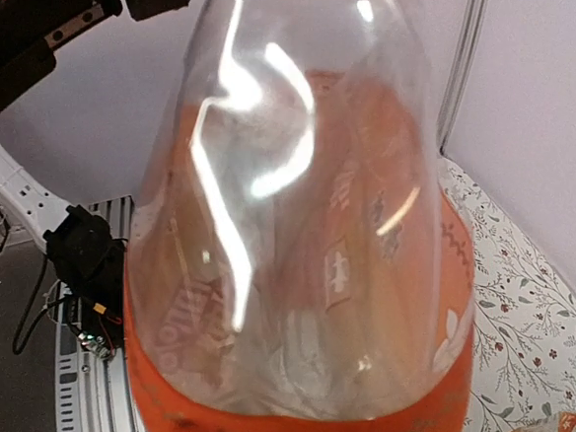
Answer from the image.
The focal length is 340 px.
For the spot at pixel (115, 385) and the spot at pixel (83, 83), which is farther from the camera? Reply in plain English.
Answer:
The spot at pixel (83, 83), by depth.
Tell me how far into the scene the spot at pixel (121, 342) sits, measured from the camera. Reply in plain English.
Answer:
About 0.400 m from the camera.
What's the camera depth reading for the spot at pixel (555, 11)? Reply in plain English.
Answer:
Around 0.380 m.
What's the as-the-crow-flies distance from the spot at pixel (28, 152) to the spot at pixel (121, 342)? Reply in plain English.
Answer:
Close to 0.378 m.
